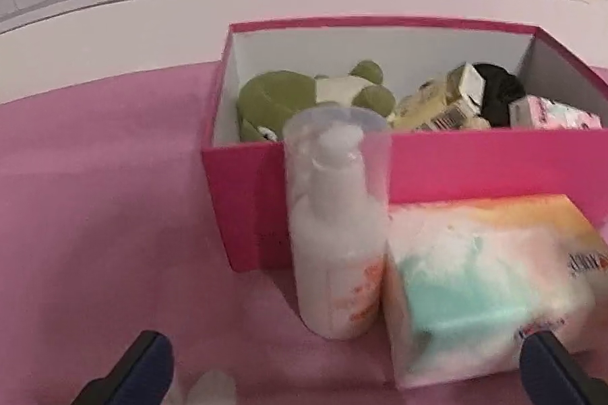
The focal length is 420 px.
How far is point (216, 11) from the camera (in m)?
0.348
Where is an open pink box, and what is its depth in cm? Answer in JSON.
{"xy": [497, 173], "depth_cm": 21.9}
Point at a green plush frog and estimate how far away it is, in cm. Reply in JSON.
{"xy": [288, 99], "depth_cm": 29.8}
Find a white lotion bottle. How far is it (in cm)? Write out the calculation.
Location: (338, 234)
Edge pixels: (288, 222), (389, 222)
Apparent size = 389 - 288 = 101 px
Actual size ≈ 4.5 cm
Depth = focal length * actual size / apparent size = 420 * 4.5 / 101 = 18.7 cm
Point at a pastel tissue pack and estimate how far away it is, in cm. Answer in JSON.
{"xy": [490, 281], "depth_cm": 17.2}
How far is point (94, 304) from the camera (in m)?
0.222
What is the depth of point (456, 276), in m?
0.174
